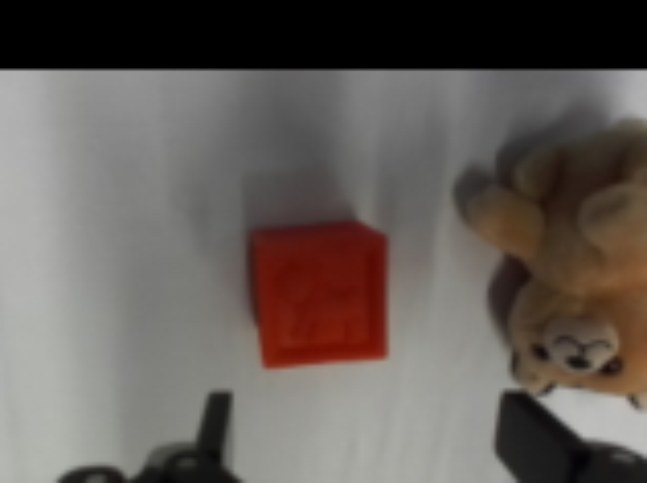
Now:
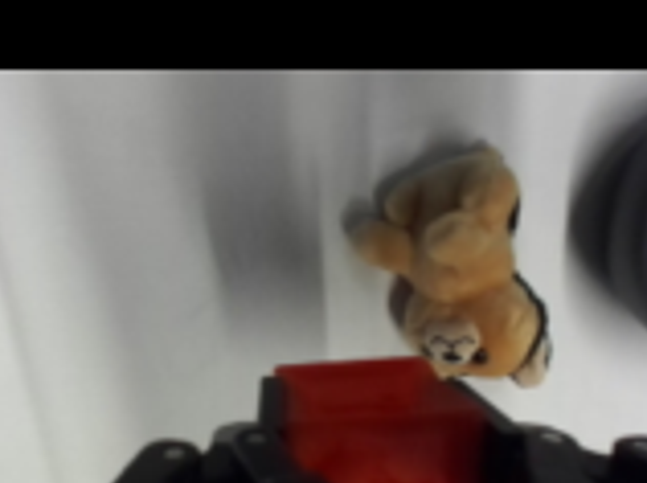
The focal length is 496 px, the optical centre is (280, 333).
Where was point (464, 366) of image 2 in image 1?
[589, 376]
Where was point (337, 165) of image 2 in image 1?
[462, 120]
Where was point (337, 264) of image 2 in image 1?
[440, 238]
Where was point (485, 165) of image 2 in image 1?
out of view
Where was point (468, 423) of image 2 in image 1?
moved
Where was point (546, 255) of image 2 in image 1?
out of view
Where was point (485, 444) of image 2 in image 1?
on the gripper
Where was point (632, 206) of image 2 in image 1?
out of view
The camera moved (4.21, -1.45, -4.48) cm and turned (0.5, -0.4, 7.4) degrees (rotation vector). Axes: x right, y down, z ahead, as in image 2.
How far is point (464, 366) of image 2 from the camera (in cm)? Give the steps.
Same point in image 1: (589, 376)
Lens distortion: small
Without the rotation = (589, 376) rotated by (-0.5, 0.4, -7.4) degrees = (597, 340)
Parallax in x = 597 − 464 = 133 px
Pixels from centre = 597 − 280 = 317 px
Depth = (focal length × move right − pixels from centre × move ahead) / parallax = (496 × 4.21 − 317 × (-4.48)) / 133 = (2088.16 − (-1420.16)) / 133 = 3508.32 / 133 = 26.4 cm
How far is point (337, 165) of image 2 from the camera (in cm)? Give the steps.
Same point in image 1: (462, 120)
Lens distortion: small
Without the rotation = (462, 120) rotated by (-0.5, 0.4, -7.4) degrees = (437, 103)
Parallax in x = 437 − 337 = 100 px
Pixels from centre = 437 − 280 = 157 px
Depth = (focal length × move right − pixels from centre × move ahead) / parallax = (496 × 4.21 − 157 × (-4.48)) / 100 = (2088.16 − (-703.36)) / 100 = 2791.52 / 100 = 27.9 cm
